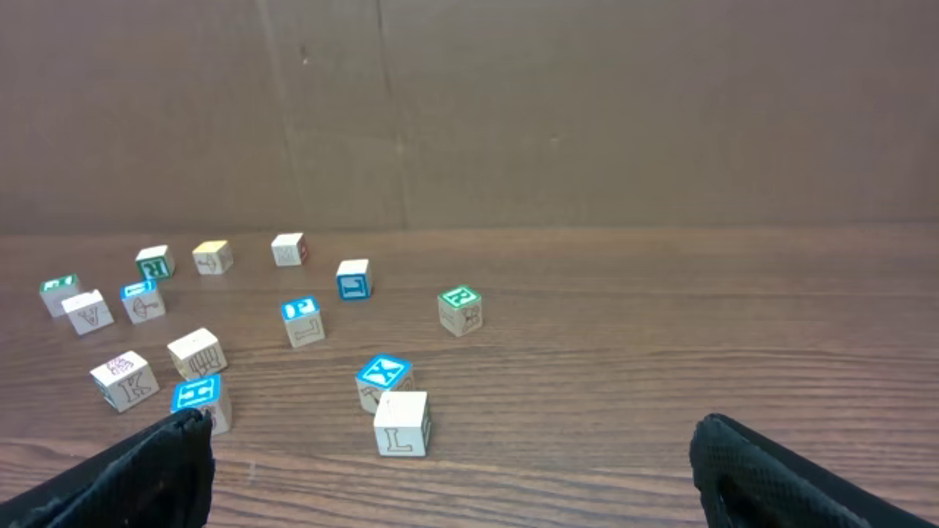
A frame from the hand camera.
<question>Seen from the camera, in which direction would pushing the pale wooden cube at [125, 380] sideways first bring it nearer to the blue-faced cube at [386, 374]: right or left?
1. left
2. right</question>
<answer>2. right</answer>
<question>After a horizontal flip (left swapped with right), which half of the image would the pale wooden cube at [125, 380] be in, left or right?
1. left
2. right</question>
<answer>2. right</answer>
